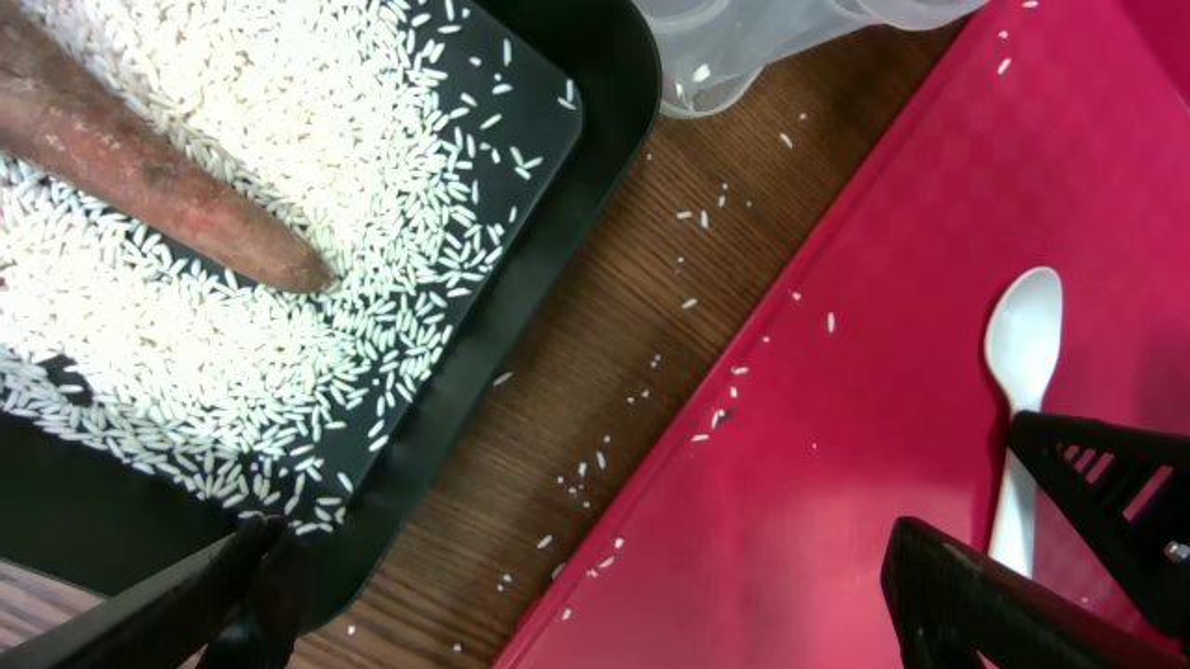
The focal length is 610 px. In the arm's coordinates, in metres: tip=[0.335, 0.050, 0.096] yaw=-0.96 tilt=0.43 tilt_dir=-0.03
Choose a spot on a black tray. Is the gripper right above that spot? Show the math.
Black tray: at (101, 523)
Where the gripper would land: (505, 402)
Offset right in the picture ≈ -0.107 m
Offset up in the picture ≈ -0.023 m
Picture right, in the arm's axes = (cos(yaw), sin(yaw)) = (cos(-0.96), sin(-0.96)) = (0.574, -0.819)
Picture up, in the arm's axes = (-sin(yaw), cos(yaw)) = (0.819, 0.574)
Move = offset right · picture right + offset up · picture up = -0.107 · (0.574, -0.819) + (-0.023) · (0.819, 0.574) = (-0.080, 0.074) m
Goal = tip + move = (0.335, 0.050) + (-0.080, 0.074) = (0.255, 0.124) m
Length of the move = √((-0.080)² + 0.074²) = 0.109 m
Lined up (within 0.02 m)? 0.109 ≥ 0.02, so no
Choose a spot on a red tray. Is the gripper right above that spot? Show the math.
Red tray: at (1023, 175)
Where the gripper would land: (505, 402)
Offset right in the picture ≈ 0.207 m
Offset up in the picture ≈ 0.083 m
Picture right, in the arm's axes = (cos(yaw), sin(yaw)) = (cos(-0.96), sin(-0.96)) = (0.574, -0.819)
Picture up, in the arm's axes = (-sin(yaw), cos(yaw)) = (0.819, 0.574)
Move = offset right · picture right + offset up · picture up = 0.207 · (0.574, -0.819) + 0.083 · (0.819, 0.574) = (0.187, -0.122) m
Goal = tip + move = (0.335, 0.050) + (0.187, -0.122) = (0.522, -0.072) m
Length of the move = √(0.187² + (-0.122)²) = 0.223 m
Lined up (within 0.02 m)? 0.223 ≥ 0.02, so no
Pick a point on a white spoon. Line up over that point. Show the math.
White spoon: at (1023, 341)
Where the gripper would land: (505, 402)
Offset right in the picture ≈ 0.215 m
Offset up in the picture ≈ 0.016 m
Picture right, in the arm's axes = (cos(yaw), sin(yaw)) = (cos(-0.96), sin(-0.96)) = (0.574, -0.819)
Picture up, in the arm's axes = (-sin(yaw), cos(yaw)) = (0.819, 0.574)
Move = offset right · picture right + offset up · picture up = 0.215 · (0.574, -0.819) + 0.016 · (0.819, 0.574) = (0.137, -0.167) m
Goal = tip + move = (0.335, 0.050) + (0.137, -0.167) = (0.472, -0.117) m
Length of the move = √(0.137² + (-0.167)²) = 0.216 m
Lined up before moving (within 0.02 m)? 0.216 ≥ 0.02, so no
